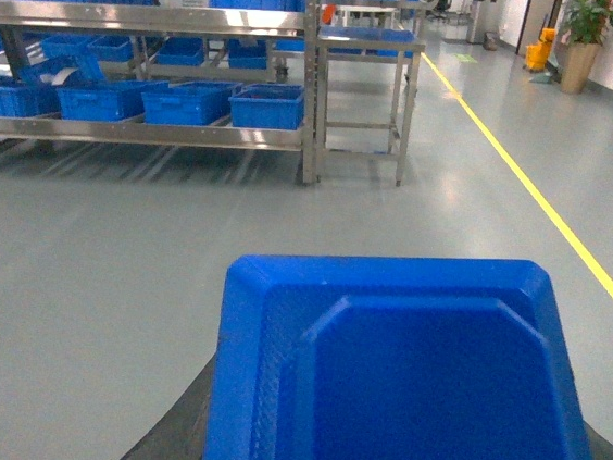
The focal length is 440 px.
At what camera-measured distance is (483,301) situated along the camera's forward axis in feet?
0.201

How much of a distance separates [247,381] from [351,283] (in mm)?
21

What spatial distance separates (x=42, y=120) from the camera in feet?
7.591

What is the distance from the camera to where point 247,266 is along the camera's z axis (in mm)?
67

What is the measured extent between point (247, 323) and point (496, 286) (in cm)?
3.7

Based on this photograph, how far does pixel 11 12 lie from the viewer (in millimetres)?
2050

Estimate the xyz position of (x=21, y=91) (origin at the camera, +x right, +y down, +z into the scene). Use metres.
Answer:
(-1.450, -0.705, 2.298)

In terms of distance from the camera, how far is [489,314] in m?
0.060

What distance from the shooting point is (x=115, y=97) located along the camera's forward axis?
2333mm

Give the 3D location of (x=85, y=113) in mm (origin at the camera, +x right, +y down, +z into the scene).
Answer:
(-1172, -619, 2381)

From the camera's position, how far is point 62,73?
8.711ft

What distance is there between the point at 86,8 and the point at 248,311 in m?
2.403

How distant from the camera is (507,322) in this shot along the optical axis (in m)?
0.060

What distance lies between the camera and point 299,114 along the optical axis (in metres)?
2.344

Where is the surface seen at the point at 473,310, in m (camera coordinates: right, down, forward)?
(0.023, 0.011, 0.060)

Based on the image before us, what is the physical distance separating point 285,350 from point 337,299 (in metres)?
0.011

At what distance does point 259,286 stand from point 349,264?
14mm
